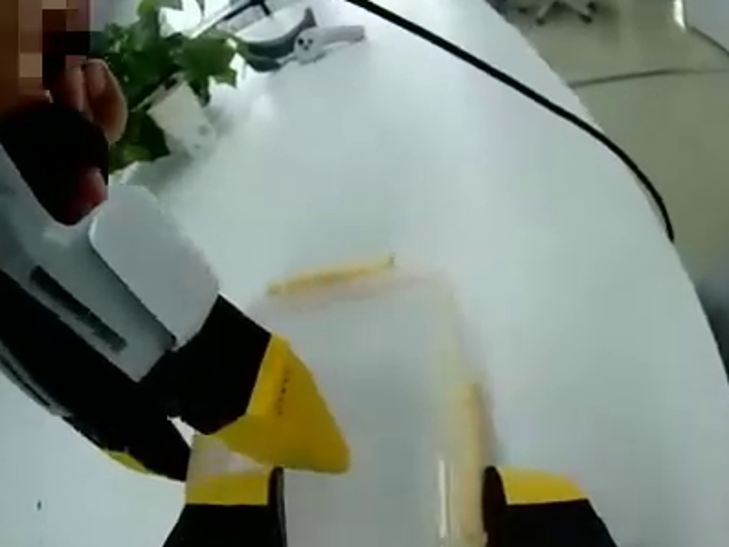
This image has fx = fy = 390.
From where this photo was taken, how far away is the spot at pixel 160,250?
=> 6.7 centimeters
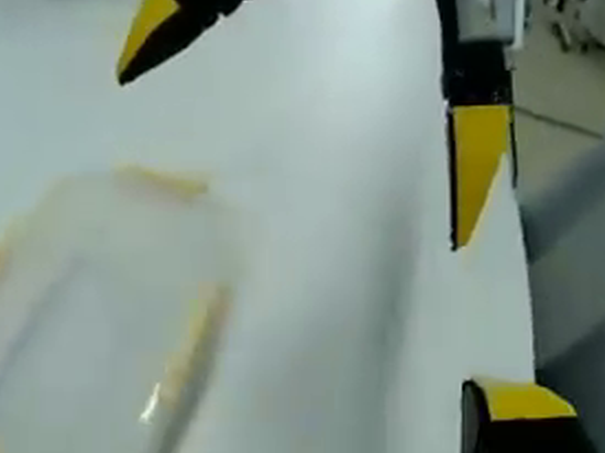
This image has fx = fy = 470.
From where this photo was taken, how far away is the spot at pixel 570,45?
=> 280.0 centimeters
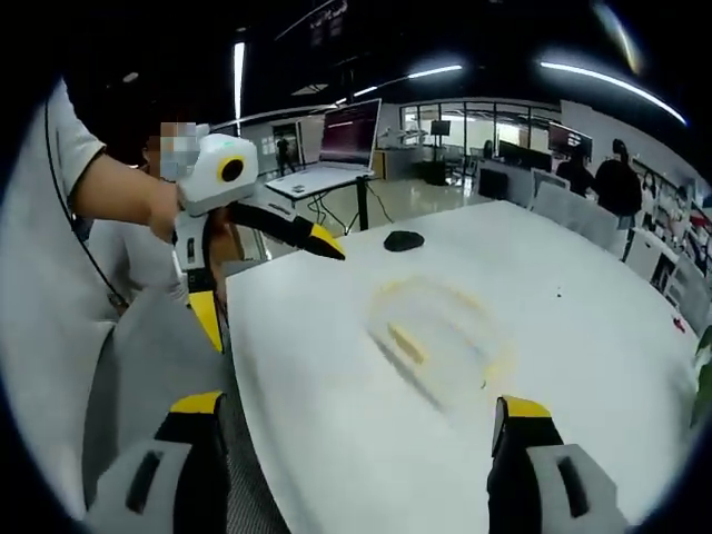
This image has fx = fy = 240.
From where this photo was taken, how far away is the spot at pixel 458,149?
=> 425.5 centimeters
